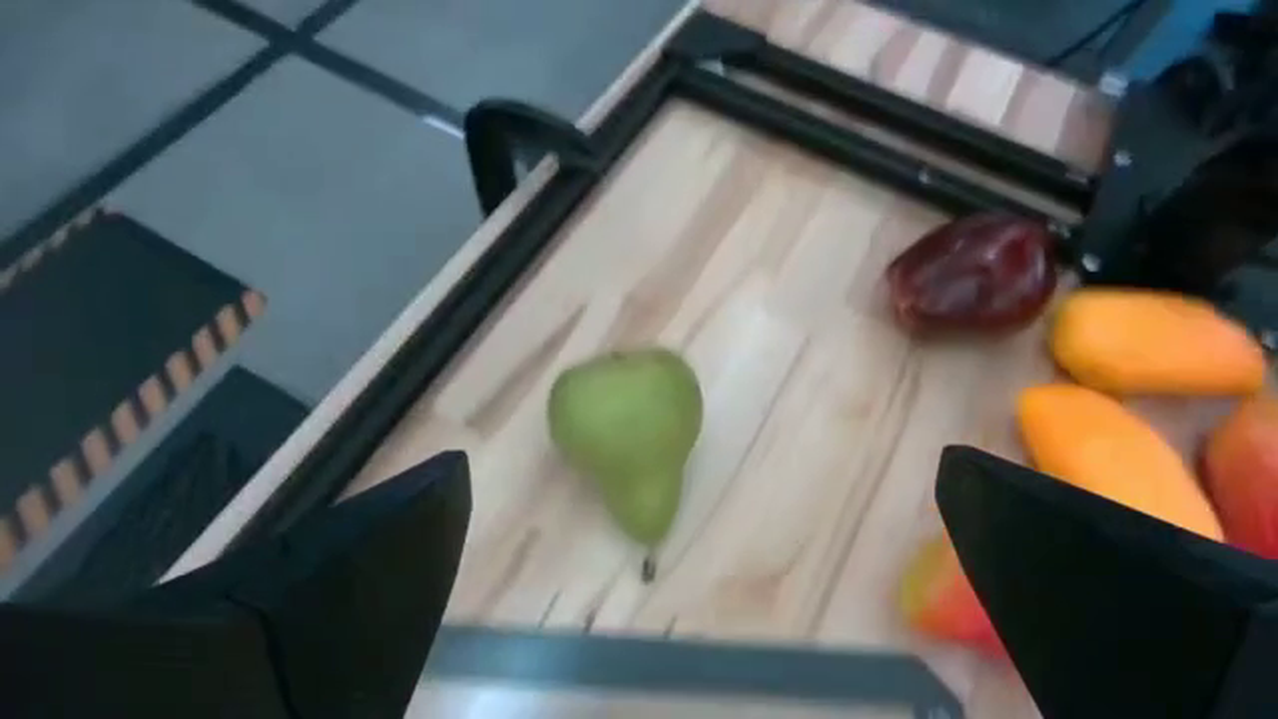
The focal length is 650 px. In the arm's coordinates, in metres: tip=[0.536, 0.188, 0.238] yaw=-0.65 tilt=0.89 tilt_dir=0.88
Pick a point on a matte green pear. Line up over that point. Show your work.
Matte green pear: pixel (628, 396)
Going straight down, the gripper lands at: (642, 654)
Gap right in the image ~ -0.010 m
Gap up in the image ~ 0.098 m
Image right, in the arm's axes = (cos(yaw), sin(yaw)) = (cos(-0.65), sin(-0.65)) = (0.796, -0.605)
Image up, in the arm's axes = (-sin(yaw), cos(yaw)) = (0.605, 0.796)
Move = gap right * image right + gap up * image up = -0.010 * (0.796, -0.605) + 0.098 * (0.605, 0.796) = (0.051, 0.084) m
New position = tip + move = (0.536, 0.188) + (0.051, 0.084) = (0.587, 0.272) m
Distance to move = sqrt(0.051**2 + 0.084**2) = 0.098 m
Lined up already (within 0.02 m)? 0.098 >= 0.02, so no
